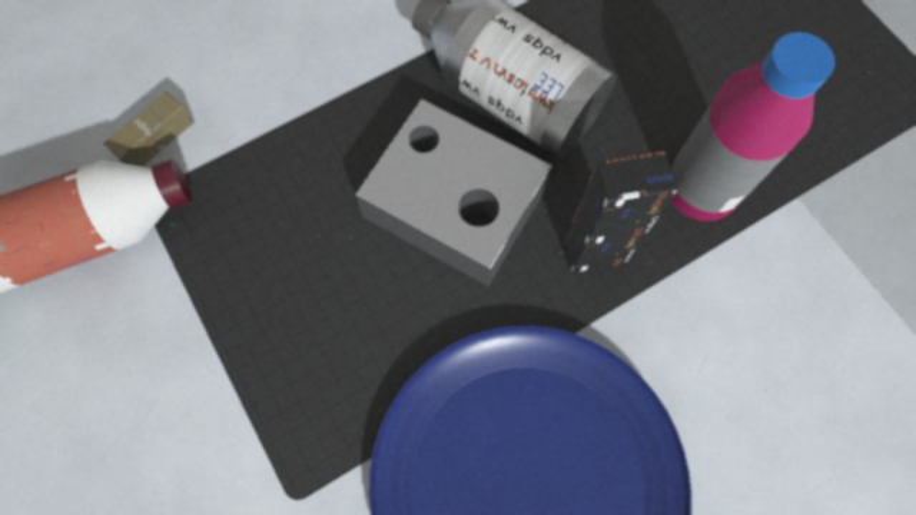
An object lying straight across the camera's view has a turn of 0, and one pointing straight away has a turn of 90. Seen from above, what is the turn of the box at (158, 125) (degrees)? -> 48°
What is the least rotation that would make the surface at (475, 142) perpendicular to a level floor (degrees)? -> 90°
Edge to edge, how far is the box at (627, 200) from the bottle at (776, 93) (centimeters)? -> 4.6 cm
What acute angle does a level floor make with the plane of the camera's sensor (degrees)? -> 19°
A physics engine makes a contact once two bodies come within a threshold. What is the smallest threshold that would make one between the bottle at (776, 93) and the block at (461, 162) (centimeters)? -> 8.4 cm
